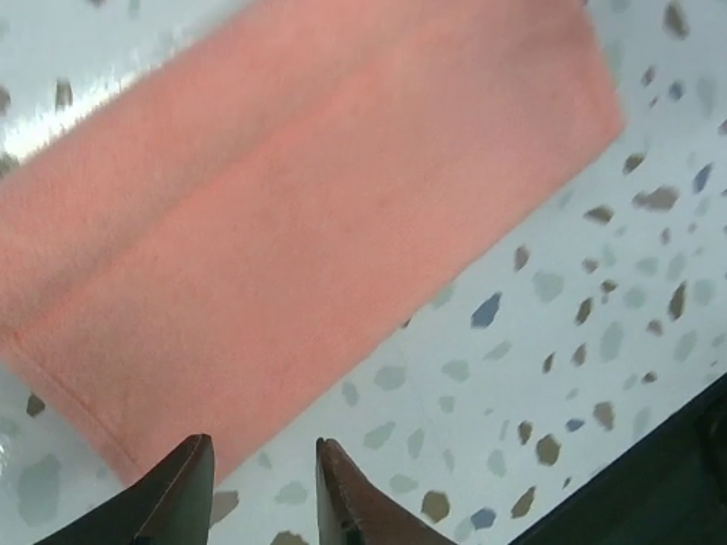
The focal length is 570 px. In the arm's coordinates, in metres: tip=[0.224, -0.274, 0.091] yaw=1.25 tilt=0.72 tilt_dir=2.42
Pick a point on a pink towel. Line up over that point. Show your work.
Pink towel: pixel (185, 268)
Spot straight below the gripper: (214, 393)
Gap right in the image ≈ -0.009 m
Gap up in the image ≈ 0.044 m
Image right, in the arm's axes = (cos(yaw), sin(yaw)) = (cos(1.25), sin(1.25)) = (0.315, 0.949)
Image up, in the arm's axes = (-sin(yaw), cos(yaw)) = (-0.949, 0.315)
Move = gap right × image right + gap up × image up = -0.009 × (0.315, 0.949) + 0.044 × (-0.949, 0.315) = (-0.045, 0.005) m
Goal = tip + move = (0.224, -0.274) + (-0.045, 0.005) = (0.179, -0.269) m
Distance to move = √((-0.045)² + 0.005²) = 0.045 m
Lined up before moving (within 0.02 m)? 0.045 ≥ 0.02, so no
